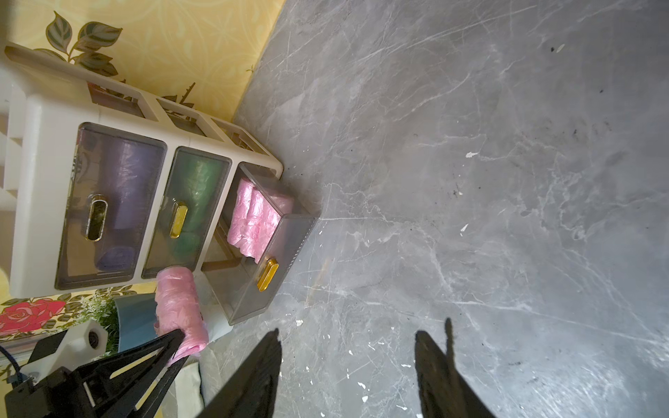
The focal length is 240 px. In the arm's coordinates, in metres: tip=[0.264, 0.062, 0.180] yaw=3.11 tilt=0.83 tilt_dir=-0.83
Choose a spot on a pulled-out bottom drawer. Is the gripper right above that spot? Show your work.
Pulled-out bottom drawer: at (290, 246)
Going straight down, the gripper lands at: (450, 279)
Error right in the image ≈ -0.199 m
Error up in the image ≈ 0.025 m
Image right, in the arm's axes = (cos(yaw), sin(yaw)) = (cos(3.11), sin(3.11)) = (-1.000, 0.032)
Image up, in the arm's axes = (-sin(yaw), cos(yaw)) = (-0.032, -1.000)
Move = error right · image right + error up · image up = -0.199 · (-1.000, 0.032) + 0.025 · (-0.032, -1.000) = (0.198, -0.031) m
Goal = tip + move = (0.264, 0.062) + (0.198, -0.031) = (0.462, 0.031) m
Length of the move = √(0.198² + (-0.031)²) = 0.200 m
Lined up (within 0.02 m)? 0.200 ≥ 0.02, so no
